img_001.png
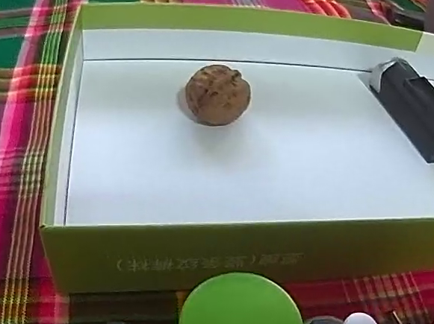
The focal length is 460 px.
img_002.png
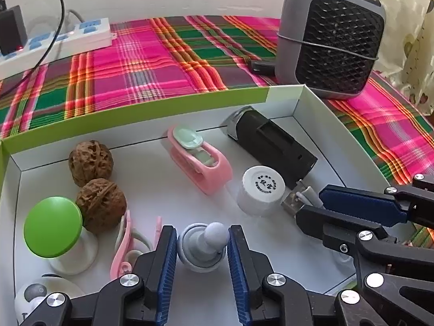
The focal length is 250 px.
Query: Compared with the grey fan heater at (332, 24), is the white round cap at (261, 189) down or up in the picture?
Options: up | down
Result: down
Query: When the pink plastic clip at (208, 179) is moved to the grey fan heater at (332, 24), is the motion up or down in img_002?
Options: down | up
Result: up
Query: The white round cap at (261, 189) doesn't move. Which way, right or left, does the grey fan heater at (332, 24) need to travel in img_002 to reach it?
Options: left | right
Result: left
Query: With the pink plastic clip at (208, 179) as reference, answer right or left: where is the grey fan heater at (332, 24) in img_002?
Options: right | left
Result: right
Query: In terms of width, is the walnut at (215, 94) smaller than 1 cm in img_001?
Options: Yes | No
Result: No
